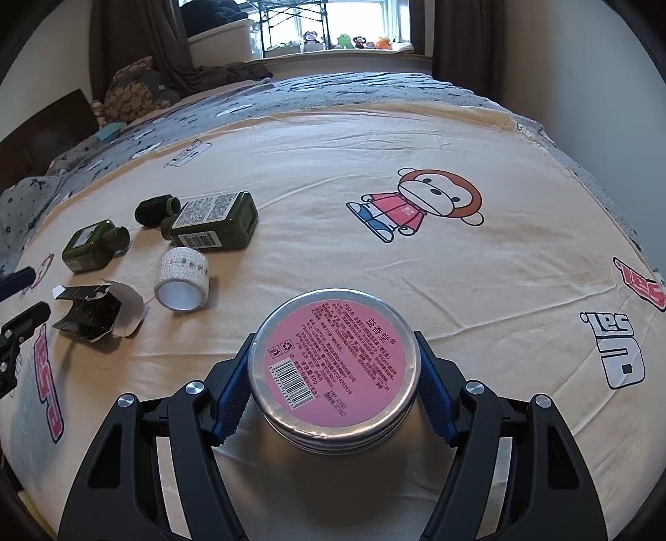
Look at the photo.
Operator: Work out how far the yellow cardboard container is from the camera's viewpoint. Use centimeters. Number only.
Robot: Can't see any yellow cardboard container
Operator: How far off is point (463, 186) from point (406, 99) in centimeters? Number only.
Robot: 32.2
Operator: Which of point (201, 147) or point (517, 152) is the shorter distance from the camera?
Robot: point (517, 152)
